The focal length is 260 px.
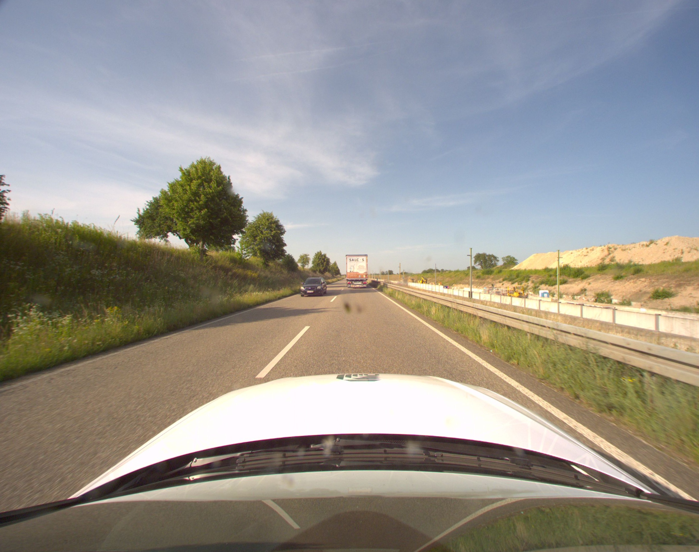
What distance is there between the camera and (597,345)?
3.35 metres

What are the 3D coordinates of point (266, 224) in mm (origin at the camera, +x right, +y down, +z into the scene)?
(-11063, -6173, 32766)

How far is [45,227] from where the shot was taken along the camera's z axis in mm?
10965

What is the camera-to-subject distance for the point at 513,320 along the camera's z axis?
17.1 feet

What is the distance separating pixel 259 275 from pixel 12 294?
20.1m

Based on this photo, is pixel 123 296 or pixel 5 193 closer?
pixel 5 193

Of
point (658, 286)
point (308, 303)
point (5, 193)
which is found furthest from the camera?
point (658, 286)

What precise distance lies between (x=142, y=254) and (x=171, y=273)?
70.1 inches

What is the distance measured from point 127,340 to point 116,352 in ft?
2.49

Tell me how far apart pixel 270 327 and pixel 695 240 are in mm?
90406

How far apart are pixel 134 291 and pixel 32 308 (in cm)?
529

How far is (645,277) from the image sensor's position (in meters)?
42.8

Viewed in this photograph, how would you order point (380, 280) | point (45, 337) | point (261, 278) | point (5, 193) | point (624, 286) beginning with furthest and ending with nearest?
1. point (624, 286)
2. point (380, 280)
3. point (261, 278)
4. point (5, 193)
5. point (45, 337)

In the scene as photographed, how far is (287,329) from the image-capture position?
7564 millimetres

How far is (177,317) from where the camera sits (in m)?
8.61

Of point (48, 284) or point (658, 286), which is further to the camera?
point (658, 286)

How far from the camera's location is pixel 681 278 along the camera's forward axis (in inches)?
1472

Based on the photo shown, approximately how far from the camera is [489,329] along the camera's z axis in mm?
6048

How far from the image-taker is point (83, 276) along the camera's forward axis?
31.8ft

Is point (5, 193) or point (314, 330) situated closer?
point (314, 330)

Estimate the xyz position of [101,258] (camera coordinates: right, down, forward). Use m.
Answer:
(-11.74, -0.71, 12.15)

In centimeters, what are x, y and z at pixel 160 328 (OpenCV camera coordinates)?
(-558, 153, 755)

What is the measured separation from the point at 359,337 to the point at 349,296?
12856 mm
